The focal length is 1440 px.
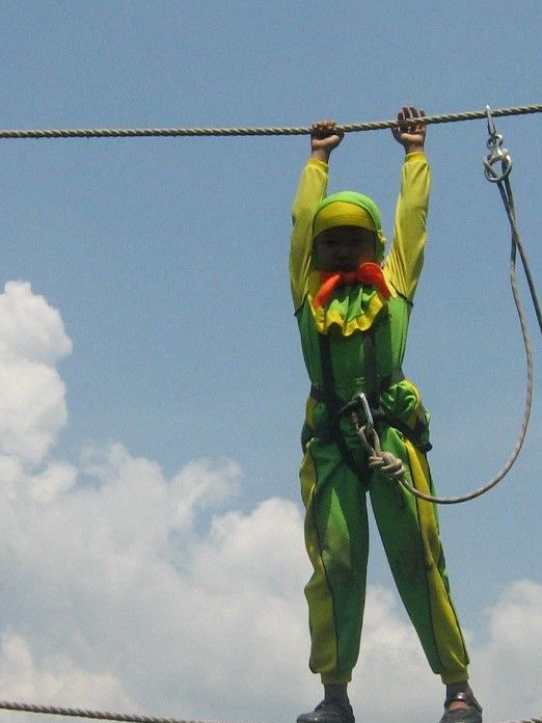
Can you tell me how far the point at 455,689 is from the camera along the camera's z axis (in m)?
5.53

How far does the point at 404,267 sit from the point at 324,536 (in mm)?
1165

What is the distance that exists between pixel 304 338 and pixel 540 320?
1.05m

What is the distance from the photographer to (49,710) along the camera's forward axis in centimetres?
542

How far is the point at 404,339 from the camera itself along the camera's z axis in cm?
578

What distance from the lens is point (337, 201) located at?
19.0 feet

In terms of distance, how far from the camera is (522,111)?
6.07 metres

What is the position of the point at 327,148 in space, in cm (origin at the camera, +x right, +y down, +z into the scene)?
(24, -90, 612)

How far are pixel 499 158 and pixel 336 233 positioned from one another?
782mm

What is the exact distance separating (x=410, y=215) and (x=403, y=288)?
316mm

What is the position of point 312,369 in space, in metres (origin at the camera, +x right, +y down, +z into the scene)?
(0.16, 0.03, 5.75)

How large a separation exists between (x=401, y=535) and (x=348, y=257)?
44.9 inches

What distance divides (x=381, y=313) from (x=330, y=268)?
1.02 ft

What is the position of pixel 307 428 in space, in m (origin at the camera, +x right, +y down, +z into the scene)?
(0.15, 0.27, 5.77)

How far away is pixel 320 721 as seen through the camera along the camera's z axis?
5401 millimetres

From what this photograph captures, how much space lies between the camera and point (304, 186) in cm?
595

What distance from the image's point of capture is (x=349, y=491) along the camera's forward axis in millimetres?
5636

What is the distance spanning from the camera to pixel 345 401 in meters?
5.68
